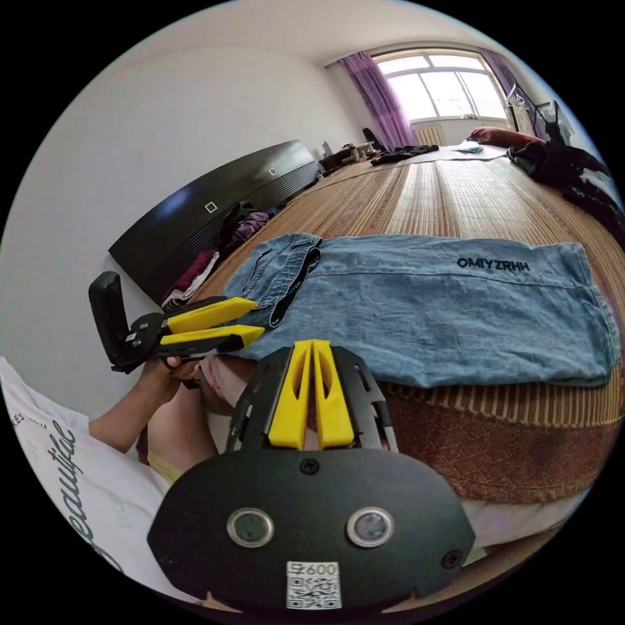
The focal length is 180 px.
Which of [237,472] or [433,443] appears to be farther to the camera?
[433,443]

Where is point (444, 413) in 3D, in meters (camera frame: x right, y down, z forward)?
(0.103, 0.070, 0.108)

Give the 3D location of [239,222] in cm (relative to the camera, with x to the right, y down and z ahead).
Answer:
(-39.1, -55.4, 91.3)

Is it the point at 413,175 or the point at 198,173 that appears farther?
the point at 198,173

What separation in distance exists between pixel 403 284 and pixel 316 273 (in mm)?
139

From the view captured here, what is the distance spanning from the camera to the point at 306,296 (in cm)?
26.7

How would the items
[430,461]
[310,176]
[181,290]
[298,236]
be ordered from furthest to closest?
[310,176] → [181,290] → [298,236] → [430,461]

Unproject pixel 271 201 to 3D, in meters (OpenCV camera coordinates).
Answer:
(-0.312, -1.015, 1.356)

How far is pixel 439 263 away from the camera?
0.617ft

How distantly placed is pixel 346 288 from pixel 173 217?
1322 mm

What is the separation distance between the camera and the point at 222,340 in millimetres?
166

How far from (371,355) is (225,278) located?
605 mm

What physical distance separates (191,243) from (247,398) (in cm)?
132.9

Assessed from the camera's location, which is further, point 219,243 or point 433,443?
point 219,243

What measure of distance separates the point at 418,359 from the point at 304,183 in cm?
200.5

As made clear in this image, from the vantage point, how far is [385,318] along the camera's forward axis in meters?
0.187

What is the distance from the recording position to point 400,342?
6.37 inches

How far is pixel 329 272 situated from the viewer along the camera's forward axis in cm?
27.2

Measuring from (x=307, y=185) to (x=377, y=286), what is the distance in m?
1.909

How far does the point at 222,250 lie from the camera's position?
0.968 metres

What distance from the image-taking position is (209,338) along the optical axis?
6.44 inches

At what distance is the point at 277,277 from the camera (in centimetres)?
31.3

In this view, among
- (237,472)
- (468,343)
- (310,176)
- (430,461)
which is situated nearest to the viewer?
(237,472)
